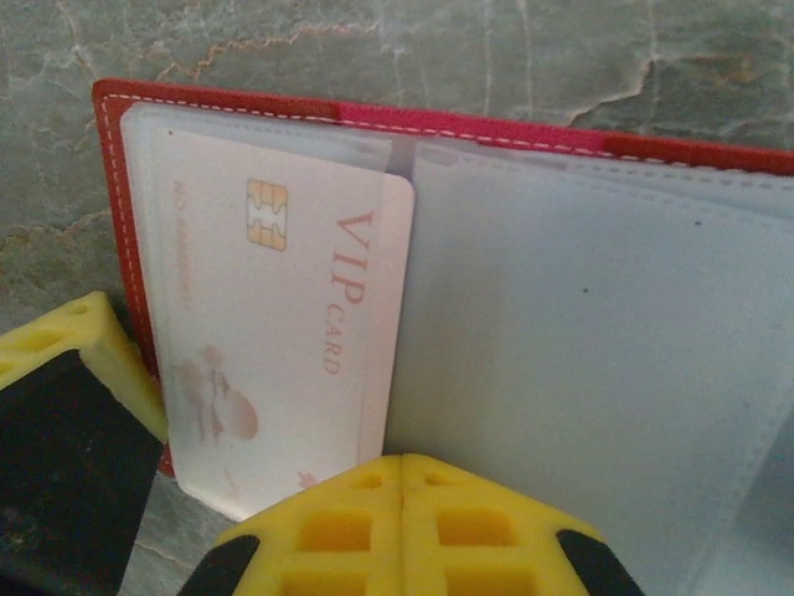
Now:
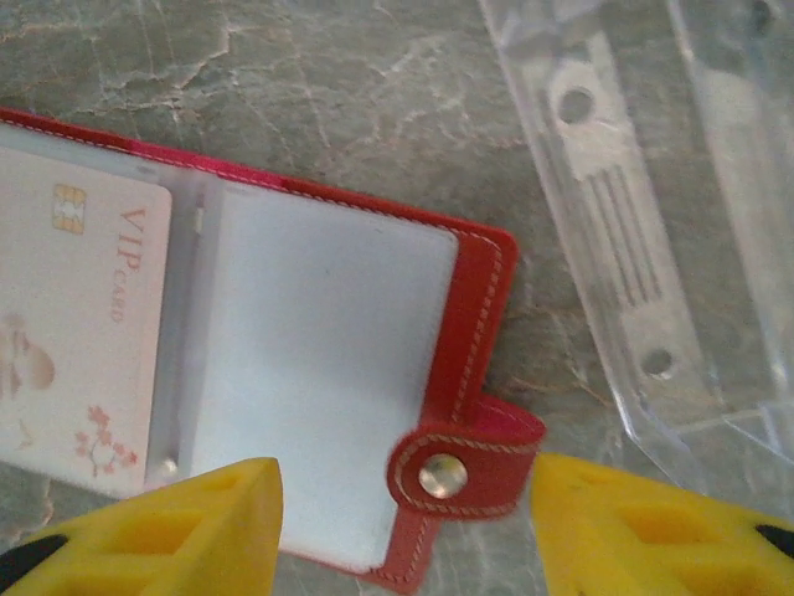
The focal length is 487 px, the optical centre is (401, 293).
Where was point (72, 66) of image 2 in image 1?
[358, 90]
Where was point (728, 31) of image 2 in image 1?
out of view
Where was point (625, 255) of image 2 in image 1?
out of view
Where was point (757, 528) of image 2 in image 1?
on the gripper
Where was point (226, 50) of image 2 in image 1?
[636, 91]
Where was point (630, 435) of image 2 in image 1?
out of view
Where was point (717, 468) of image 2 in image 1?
out of view
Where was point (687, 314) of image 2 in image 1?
out of view
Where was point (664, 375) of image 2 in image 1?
out of view
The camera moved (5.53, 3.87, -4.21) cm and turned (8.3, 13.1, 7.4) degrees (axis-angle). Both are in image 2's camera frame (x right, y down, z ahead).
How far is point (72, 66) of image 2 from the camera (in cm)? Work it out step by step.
Match in image 1: (358, 90)
Lens distortion: small
With the camera's turn undone = (358, 90) rotated by (-8.3, -13.1, -7.4) degrees = (224, 175)
Shift in x = 224 − 72 = 152 px
Pixels from centre = 224 − 401 = -177 px
Depth = (focal length × move right − pixels from centre × move ahead) / shift = (487 × 5.53 − (-177) × (-4.21)) / 152 = (2693.11 − 745.17) / 152 = 1947.94 / 152 = 12.8 cm
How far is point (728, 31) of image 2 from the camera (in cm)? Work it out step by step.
Match in image 1: out of view, so can't triangulate
Depth ≈ 9.7 cm
